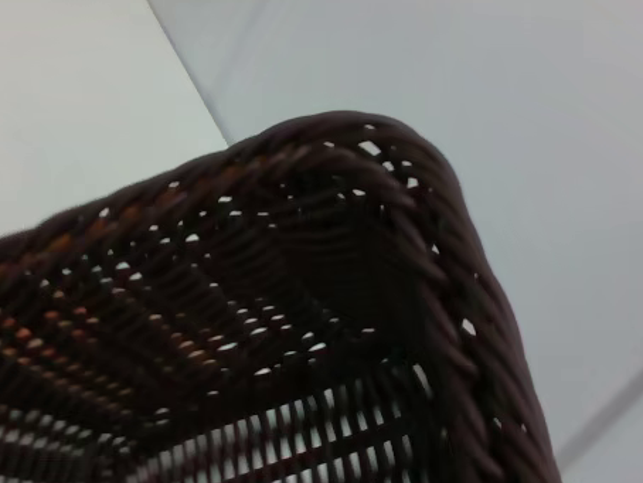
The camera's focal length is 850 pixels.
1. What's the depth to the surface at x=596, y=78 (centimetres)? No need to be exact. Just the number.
43
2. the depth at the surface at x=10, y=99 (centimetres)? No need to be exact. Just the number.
60
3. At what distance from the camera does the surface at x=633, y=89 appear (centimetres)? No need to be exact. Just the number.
42
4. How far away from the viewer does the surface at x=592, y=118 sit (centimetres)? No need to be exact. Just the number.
43
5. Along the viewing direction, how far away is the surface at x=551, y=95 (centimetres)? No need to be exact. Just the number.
45
